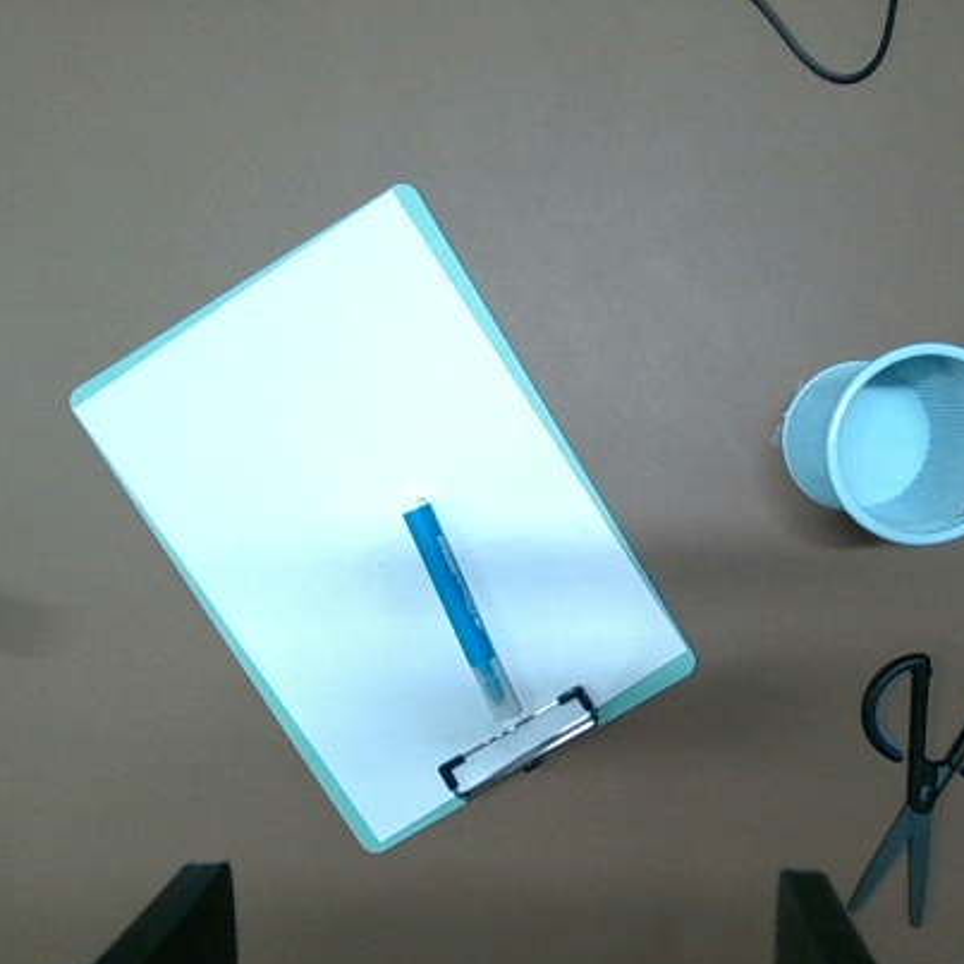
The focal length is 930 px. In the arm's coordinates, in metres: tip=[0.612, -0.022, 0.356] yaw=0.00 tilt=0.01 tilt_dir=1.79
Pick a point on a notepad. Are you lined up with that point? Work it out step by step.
Notepad: at (348, 386)
Where the gripper would land: (551, 598)
Offset right in the image ≈ -0.109 m
Offset up in the image ≈ 0.118 m
Image right, in the arm's axes = (cos(yaw), sin(yaw)) = (cos(0.00), sin(0.00)) = (1.000, 0.000)
Image up, in the arm's axes = (-sin(yaw), cos(yaw)) = (0.000, 1.000)
Move = offset right × image right + offset up × image up = -0.109 × (1.000, 0.000) + 0.118 × (0.000, 1.000) = (-0.109, 0.118) m
Target = tip + move = (0.612, -0.022) + (-0.109, 0.118) = (0.503, 0.096) m
Length of the move = √((-0.109)² + 0.118²) = 0.161 m
Lined up (within 0.02 m)? 0.161 ≥ 0.02, so no
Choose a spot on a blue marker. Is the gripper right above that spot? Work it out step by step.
Blue marker: at (422, 527)
Where the gripper would land: (551, 598)
Offset right in the image ≈ -0.068 m
Offset up in the image ≈ 0.041 m
Image right, in the arm's axes = (cos(yaw), sin(yaw)) = (cos(0.00), sin(0.00)) = (1.000, 0.000)
Image up, in the arm's axes = (-sin(yaw), cos(yaw)) = (0.000, 1.000)
Move = offset right × image right + offset up × image up = -0.068 × (1.000, 0.000) + 0.041 × (0.000, 1.000) = (-0.068, 0.041) m
Target = tip + move = (0.612, -0.022) + (-0.068, 0.041) = (0.544, 0.019) m
Length of the move = √((-0.068)² + 0.041²) = 0.079 m
Lined up (within 0.02 m)? 0.079 ≥ 0.02, so no
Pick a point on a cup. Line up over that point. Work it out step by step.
Cup: at (907, 443)
Where the gripper would land: (551, 598)
Offset right in the image ≈ 0.195 m
Offset up in the image ≈ 0.084 m
Image right, in the arm's axes = (cos(yaw), sin(yaw)) = (cos(0.00), sin(0.00)) = (1.000, 0.000)
Image up, in the arm's axes = (-sin(yaw), cos(yaw)) = (0.000, 1.000)
Move = offset right × image right + offset up × image up = 0.195 × (1.000, 0.000) + 0.084 × (0.000, 1.000) = (0.195, 0.084) m
Target = tip + move = (0.612, -0.022) + (0.195, 0.084) = (0.807, 0.062) m
Length of the move = √(0.195² + 0.084²) = 0.212 m
Lined up before moving (within 0.02 m)? 0.212 ≥ 0.02, so no
